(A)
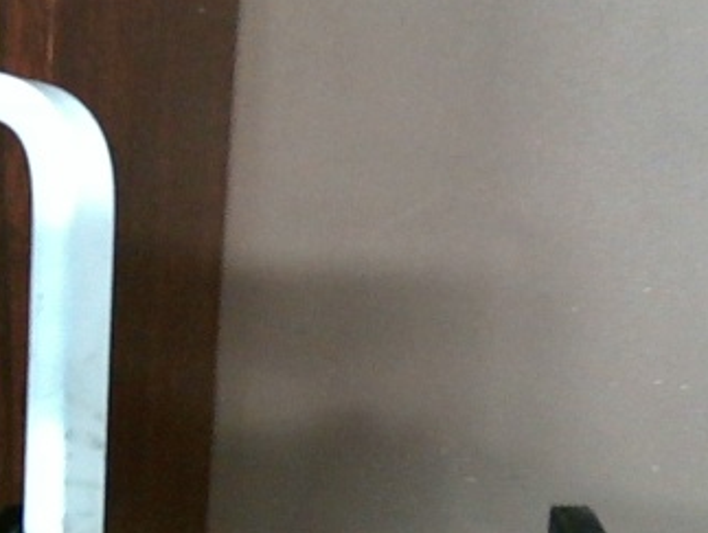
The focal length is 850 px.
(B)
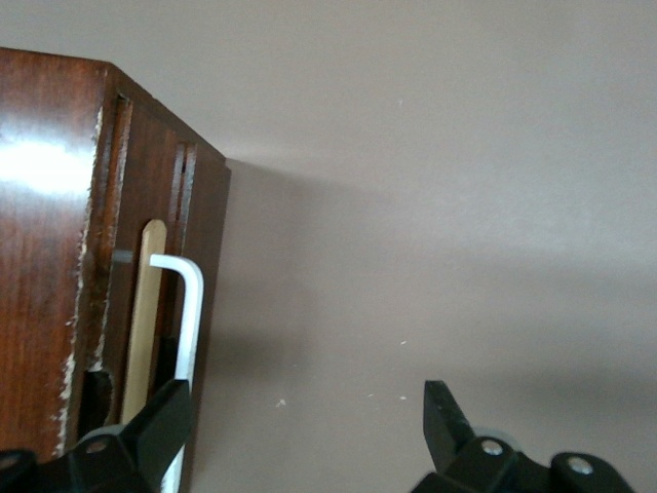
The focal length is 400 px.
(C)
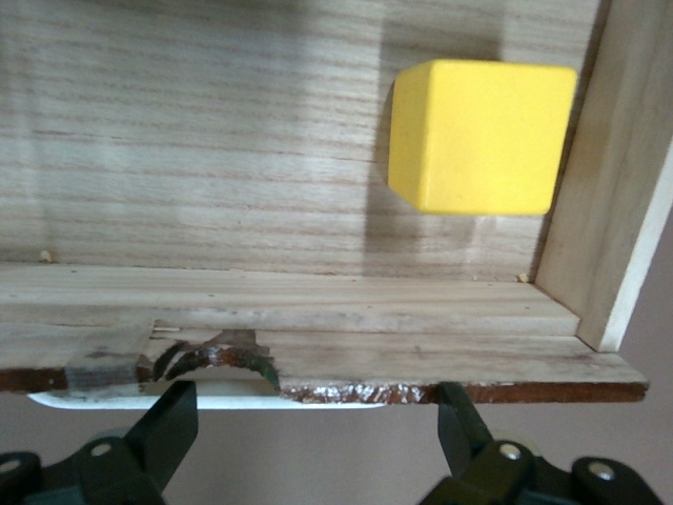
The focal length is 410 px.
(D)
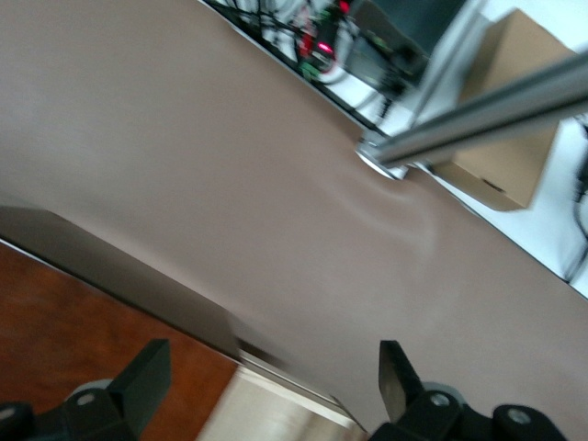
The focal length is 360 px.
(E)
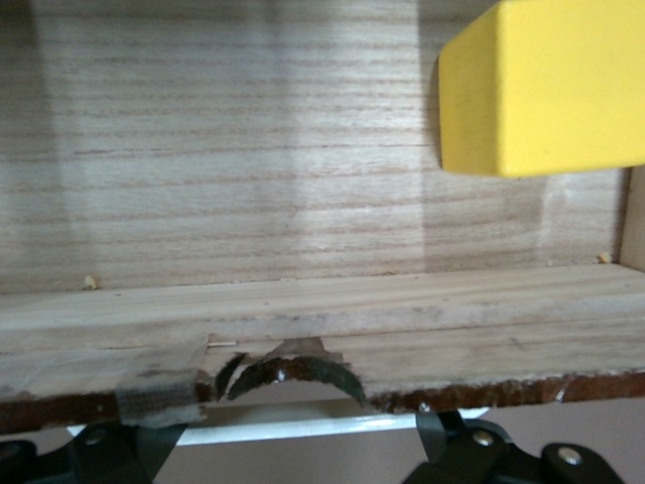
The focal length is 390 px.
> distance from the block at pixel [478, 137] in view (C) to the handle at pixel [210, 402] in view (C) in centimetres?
approx. 13 centimeters
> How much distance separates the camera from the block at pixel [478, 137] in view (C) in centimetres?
approx. 13 centimeters
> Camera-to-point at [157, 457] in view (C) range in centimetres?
approx. 12 centimeters
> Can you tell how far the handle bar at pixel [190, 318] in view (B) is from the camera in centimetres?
approx. 25 centimeters
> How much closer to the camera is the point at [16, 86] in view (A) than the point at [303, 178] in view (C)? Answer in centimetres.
3 centimeters
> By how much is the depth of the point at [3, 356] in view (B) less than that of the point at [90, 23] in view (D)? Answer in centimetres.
27 centimeters
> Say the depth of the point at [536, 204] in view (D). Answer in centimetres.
approx. 66 centimeters
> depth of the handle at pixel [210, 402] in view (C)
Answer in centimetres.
approx. 15 centimeters
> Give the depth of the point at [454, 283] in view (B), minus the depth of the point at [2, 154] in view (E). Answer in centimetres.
25 centimeters
